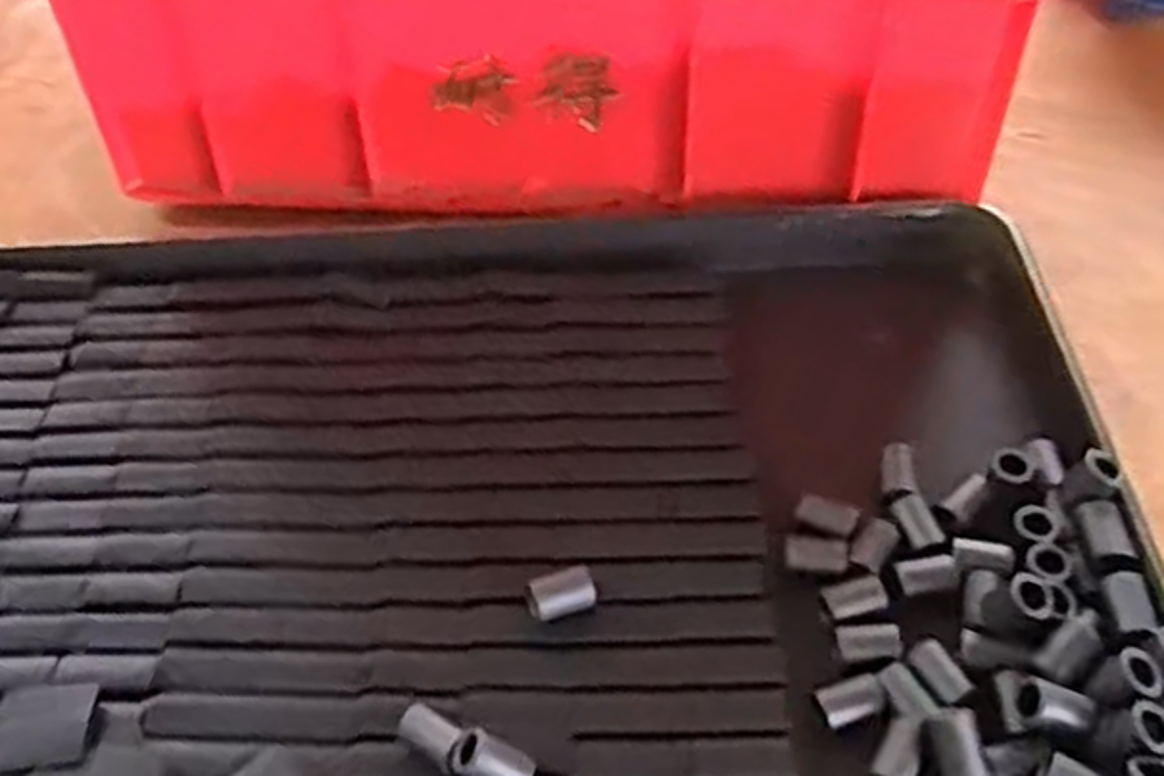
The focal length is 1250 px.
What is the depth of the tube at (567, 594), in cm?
40.7
